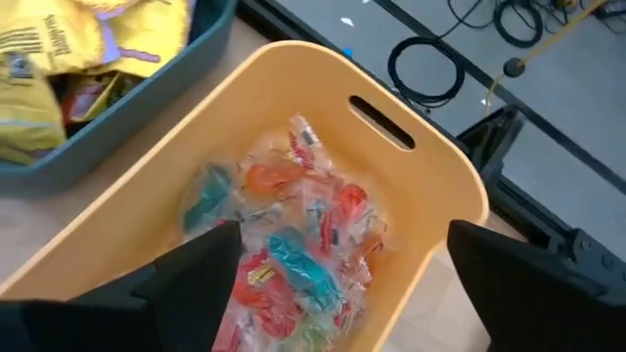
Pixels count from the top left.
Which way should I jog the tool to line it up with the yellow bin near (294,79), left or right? left
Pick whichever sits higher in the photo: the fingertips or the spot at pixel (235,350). the fingertips
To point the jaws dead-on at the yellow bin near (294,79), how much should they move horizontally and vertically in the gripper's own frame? 0.9 inches to the left; 1.8 inches up
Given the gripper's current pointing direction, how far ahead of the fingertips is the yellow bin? 3.6 inches
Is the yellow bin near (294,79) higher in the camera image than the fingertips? yes
